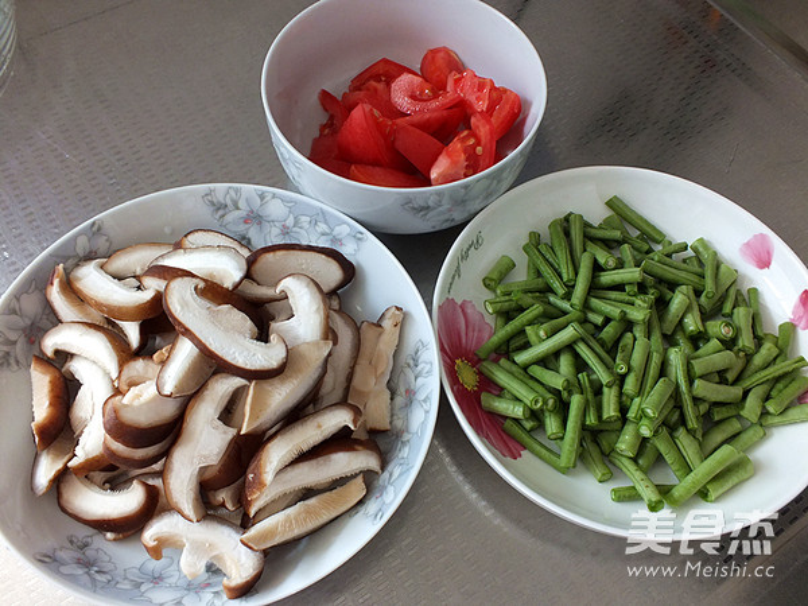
- Distance (the green vegetable piece located at x=702, y=476, the sliced shiitake mushroom located at x=199, y=445): 20.2 centimeters
- the sliced shiitake mushroom located at x=199, y=445 depth estimate: 42.6 centimeters
- depth at the green vegetable piece located at x=702, y=476: 45.1 centimeters
- estimated depth of the surface at x=189, y=335: 42.8 centimeters
